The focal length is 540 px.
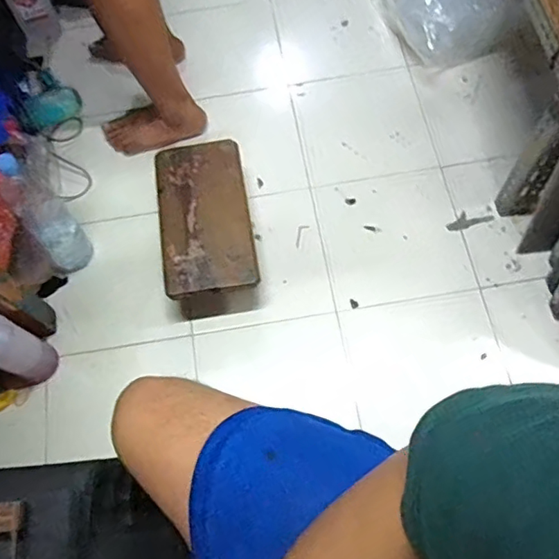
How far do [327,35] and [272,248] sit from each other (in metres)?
0.69

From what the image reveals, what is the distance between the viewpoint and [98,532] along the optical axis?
53.8cm

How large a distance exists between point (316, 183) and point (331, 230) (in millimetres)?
131

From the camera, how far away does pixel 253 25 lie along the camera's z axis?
5.200 ft

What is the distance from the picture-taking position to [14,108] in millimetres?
1248

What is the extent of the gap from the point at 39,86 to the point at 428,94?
1.00 m

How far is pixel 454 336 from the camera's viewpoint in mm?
1093

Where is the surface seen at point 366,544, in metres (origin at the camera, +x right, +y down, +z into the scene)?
(0.055, 0.169, 0.342)

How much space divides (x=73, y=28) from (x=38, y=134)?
1.249ft

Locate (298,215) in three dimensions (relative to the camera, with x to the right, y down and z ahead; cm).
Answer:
(4.3, -14.5, 120.6)

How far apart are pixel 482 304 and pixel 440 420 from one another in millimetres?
866

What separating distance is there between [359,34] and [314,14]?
147 millimetres

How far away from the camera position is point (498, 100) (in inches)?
53.10

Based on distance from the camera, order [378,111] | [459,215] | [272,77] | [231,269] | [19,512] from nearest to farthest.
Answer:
1. [19,512]
2. [231,269]
3. [459,215]
4. [378,111]
5. [272,77]

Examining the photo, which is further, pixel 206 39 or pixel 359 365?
pixel 206 39

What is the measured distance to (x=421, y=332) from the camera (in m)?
1.10

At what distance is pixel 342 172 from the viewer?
1259mm

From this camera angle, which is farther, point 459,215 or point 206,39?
point 206,39

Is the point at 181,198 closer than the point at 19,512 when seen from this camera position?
No

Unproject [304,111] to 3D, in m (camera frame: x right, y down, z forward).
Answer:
(0.061, -0.415, 1.324)

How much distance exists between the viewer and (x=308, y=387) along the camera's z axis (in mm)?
1057

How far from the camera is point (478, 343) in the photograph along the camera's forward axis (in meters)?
1.09

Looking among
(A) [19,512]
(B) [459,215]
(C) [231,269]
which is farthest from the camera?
(B) [459,215]
